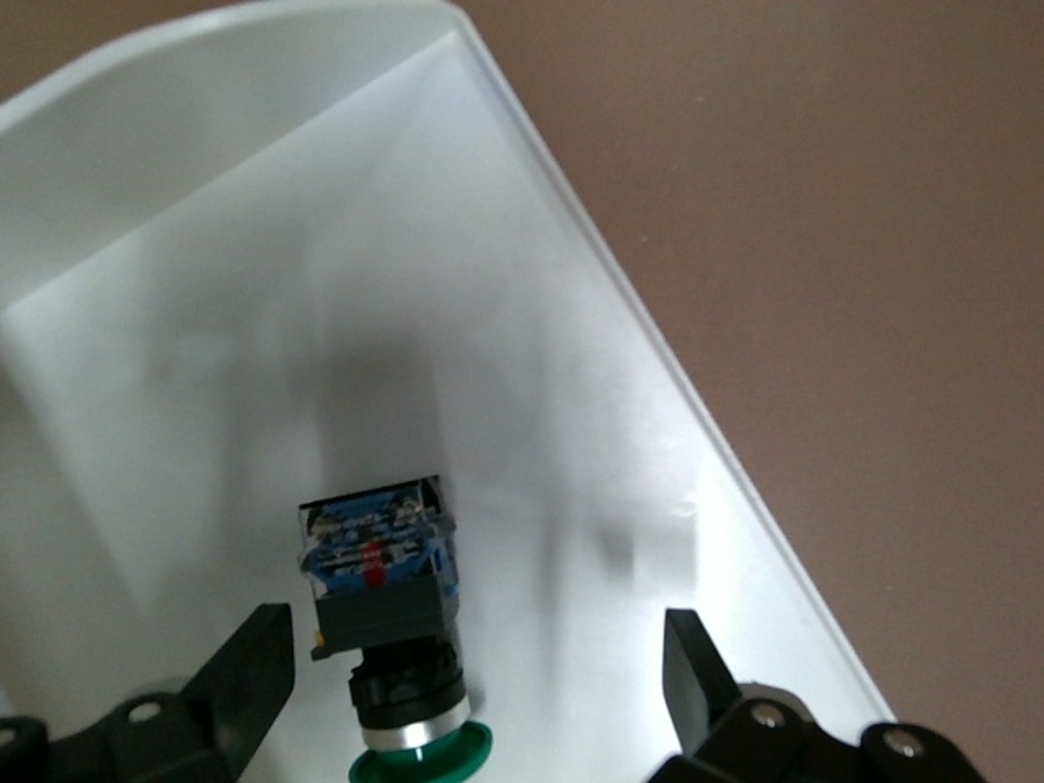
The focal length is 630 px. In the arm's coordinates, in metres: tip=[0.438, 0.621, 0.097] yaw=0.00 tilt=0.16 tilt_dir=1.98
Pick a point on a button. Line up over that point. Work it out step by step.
Button: pixel (387, 628)
Going straight down, the gripper lands at: (494, 595)
Gap right in the image ≈ -0.025 m
Gap up in the image ≈ 0.000 m
Image right, in the arm's axes = (cos(yaw), sin(yaw)) = (cos(0.00), sin(0.00)) = (1.000, 0.000)
Image up, in the arm's axes = (-sin(yaw), cos(yaw)) = (0.000, 1.000)
Move = gap right × image right + gap up × image up = -0.025 × (1.000, 0.000) + 0.000 × (0.000, 1.000) = (-0.025, 0.000) m
New position = tip + move = (0.438, 0.621) + (-0.025, 0.000) = (0.413, 0.621) m
Distance to move = √((-0.025)² + 0.000²) = 0.025 m
Lined up already (within 0.02 m)? 0.025 ≥ 0.02, so no
